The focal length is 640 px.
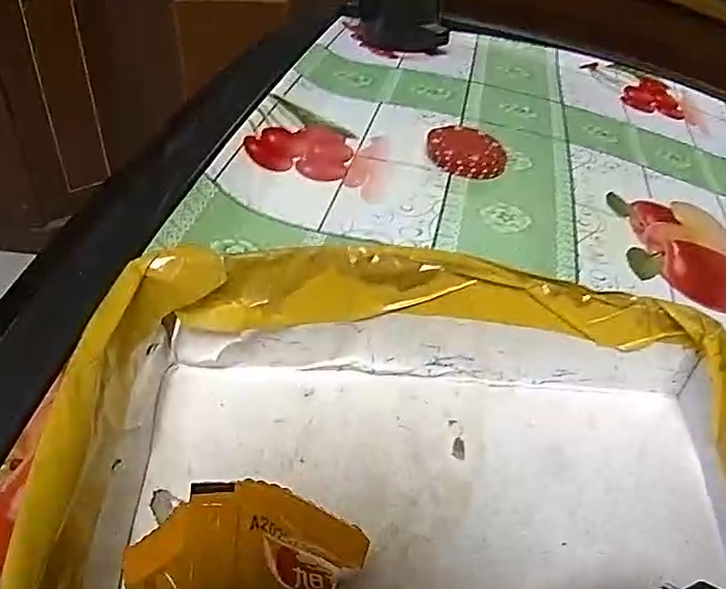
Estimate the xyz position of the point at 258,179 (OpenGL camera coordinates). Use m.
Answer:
(-0.043, 0.050, -0.273)

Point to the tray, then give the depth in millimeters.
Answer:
(437,295), 185 millimeters

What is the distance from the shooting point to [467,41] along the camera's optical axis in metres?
0.454

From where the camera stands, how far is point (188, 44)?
45.46 inches

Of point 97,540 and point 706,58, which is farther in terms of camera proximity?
point 706,58

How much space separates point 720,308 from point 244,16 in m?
1.055

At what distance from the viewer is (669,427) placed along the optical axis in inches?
7.66

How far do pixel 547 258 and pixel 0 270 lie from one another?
1425 millimetres

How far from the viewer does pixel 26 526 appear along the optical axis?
0.340 feet

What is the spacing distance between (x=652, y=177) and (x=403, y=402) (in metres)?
0.231

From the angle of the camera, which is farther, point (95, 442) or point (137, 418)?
point (137, 418)

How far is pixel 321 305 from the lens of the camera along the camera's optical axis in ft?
0.590

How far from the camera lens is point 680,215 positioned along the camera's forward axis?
1.006 ft

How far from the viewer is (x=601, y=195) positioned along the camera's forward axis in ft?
1.005

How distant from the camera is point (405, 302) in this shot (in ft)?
0.606

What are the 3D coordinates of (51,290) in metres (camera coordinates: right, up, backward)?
(-0.110, 0.005, -0.212)

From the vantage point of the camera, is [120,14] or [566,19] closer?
[566,19]

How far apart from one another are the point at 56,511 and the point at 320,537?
0.054m
